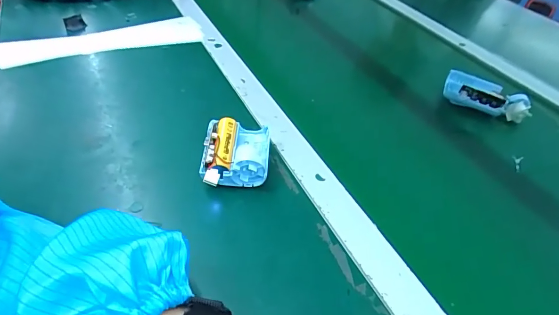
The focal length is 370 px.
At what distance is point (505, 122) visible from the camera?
0.549m

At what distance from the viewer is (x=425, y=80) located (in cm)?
138.7

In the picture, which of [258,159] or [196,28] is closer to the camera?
[258,159]

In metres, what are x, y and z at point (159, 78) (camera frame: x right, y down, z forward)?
(-0.202, -0.132, 0.624)

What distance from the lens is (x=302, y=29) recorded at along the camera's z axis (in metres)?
1.138

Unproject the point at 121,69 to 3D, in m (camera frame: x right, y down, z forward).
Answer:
(-0.257, -0.144, 0.605)

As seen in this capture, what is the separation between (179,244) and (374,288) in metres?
0.174

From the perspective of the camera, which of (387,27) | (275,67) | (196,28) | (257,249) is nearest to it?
(257,249)

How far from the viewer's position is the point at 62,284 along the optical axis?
0.197 meters

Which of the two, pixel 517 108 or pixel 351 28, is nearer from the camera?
pixel 517 108

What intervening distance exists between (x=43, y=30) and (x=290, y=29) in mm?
675

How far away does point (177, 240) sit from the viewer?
0.812ft

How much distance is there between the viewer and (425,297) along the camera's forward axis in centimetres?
31.9

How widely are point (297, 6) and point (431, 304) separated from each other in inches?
29.47

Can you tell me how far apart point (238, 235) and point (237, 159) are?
7.5 centimetres

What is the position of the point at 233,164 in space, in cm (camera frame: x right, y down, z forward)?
(-4.6, 0.7, 37.0)

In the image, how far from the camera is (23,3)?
2.244ft

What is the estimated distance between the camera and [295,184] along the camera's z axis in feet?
1.330

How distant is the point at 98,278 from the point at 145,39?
0.582 meters

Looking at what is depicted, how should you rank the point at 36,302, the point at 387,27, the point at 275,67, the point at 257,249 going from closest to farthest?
the point at 36,302 < the point at 257,249 < the point at 387,27 < the point at 275,67

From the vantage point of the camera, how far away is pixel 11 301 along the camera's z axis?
0.659 ft

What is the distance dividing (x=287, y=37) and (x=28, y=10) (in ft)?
2.371

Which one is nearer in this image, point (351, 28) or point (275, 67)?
point (351, 28)
